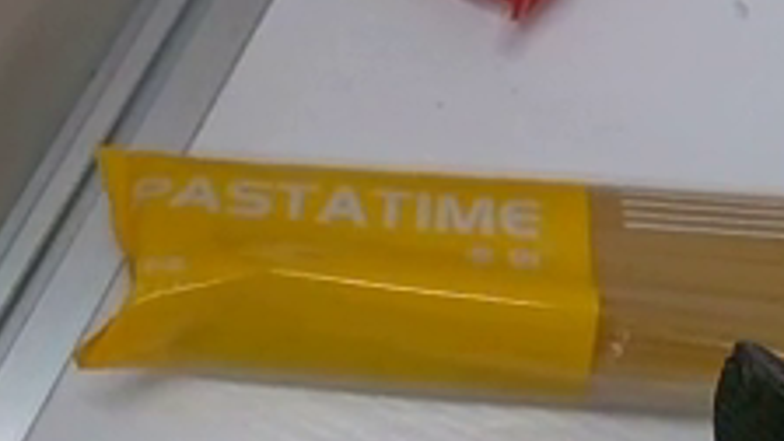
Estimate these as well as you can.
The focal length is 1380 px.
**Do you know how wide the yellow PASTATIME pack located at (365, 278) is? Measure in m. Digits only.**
0.069

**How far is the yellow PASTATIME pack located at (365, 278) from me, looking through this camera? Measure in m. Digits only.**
0.415

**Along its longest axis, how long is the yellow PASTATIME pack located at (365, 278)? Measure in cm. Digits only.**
13.9

